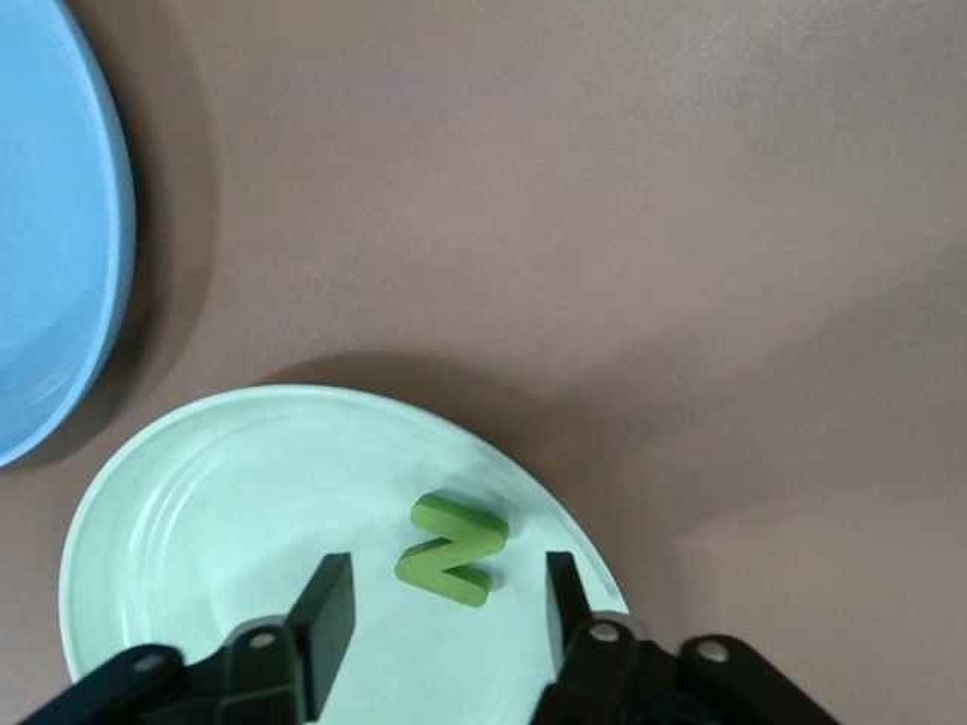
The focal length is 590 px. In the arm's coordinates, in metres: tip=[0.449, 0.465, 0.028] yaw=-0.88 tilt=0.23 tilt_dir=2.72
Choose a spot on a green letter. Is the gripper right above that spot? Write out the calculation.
Green letter: at (451, 549)
Where the gripper would land: (468, 534)
Offset right in the picture: about -0.006 m
Offset up in the picture: about -0.006 m
Picture right, in the arm's axes = (cos(yaw), sin(yaw)) = (cos(-0.88), sin(-0.88)) = (0.637, -0.771)
Picture up, in the arm's axes = (-sin(yaw), cos(yaw)) = (0.771, 0.637)
Move = offset right * picture right + offset up * picture up = -0.006 * (0.637, -0.771) + (-0.006) * (0.771, 0.637) = (-0.008, 0.001) m
Goal = tip + move = (0.449, 0.465) + (-0.008, 0.001) = (0.441, 0.466) m
Length of the move = sqrt((-0.008)^2 + 0.001^2) = 0.008 m
Lined up (within 0.02 m)? 0.008 < 0.02, so yes
